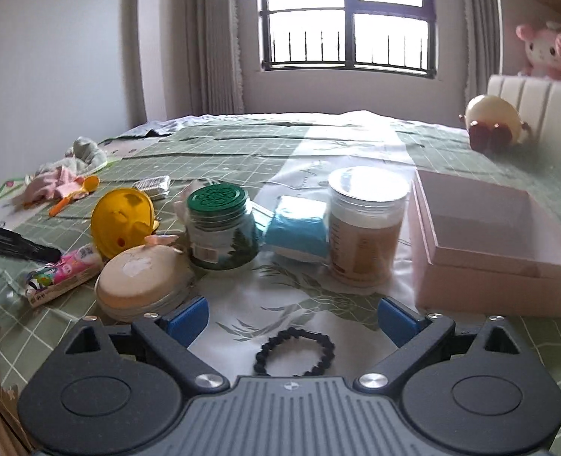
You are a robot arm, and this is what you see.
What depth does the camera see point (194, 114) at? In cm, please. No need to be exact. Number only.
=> 220
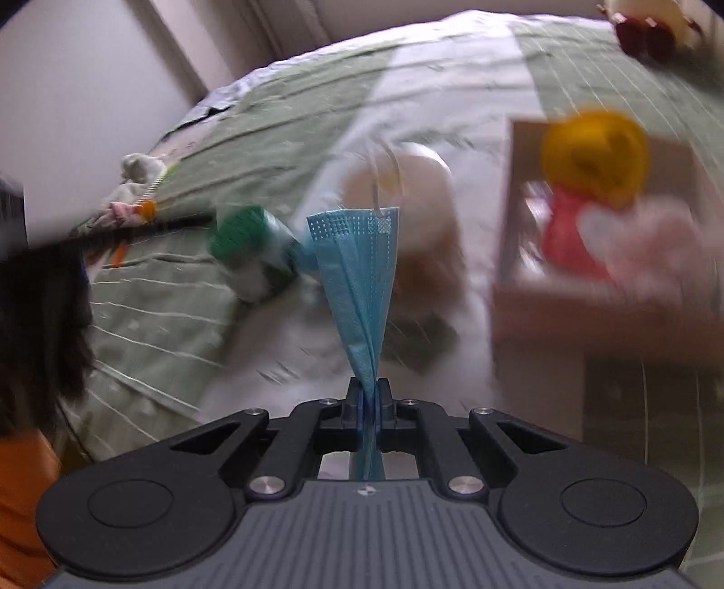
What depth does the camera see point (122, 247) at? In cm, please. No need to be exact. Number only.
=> 56
